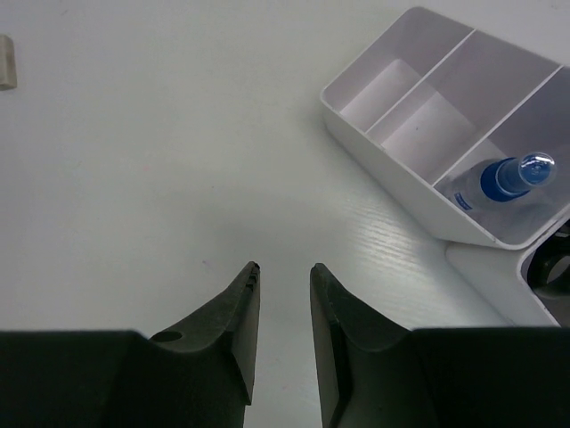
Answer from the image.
- If you stood beside the camera facing the same way as the lens, which side is the organizer at 442,97 on, left or right?
(1) right
(2) left
- 1
- If the blue-capped bottle at 495,183 were pushed directly toward the centre of the photo, which way would it move in the image, left or right?
(1) right
(2) left
- 2
- If I draw an arrow from the gripper to the blue-capped bottle at 495,183, does it point left or right?
(1) right
(2) left
- 1
